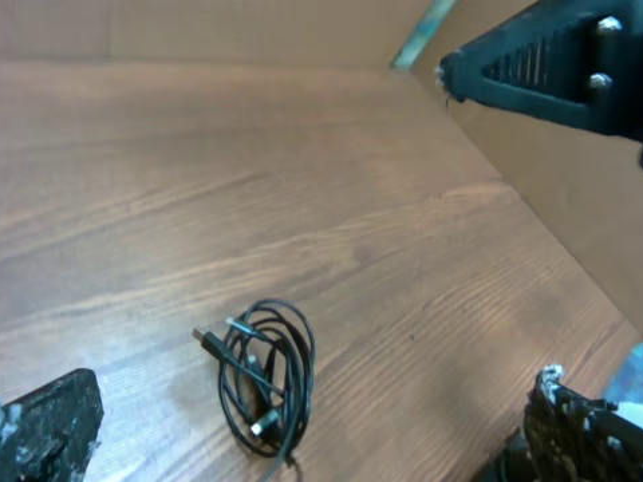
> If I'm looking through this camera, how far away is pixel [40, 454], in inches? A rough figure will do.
3 in
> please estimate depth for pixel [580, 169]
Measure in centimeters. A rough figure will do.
89 cm
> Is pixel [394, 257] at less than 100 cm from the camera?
yes
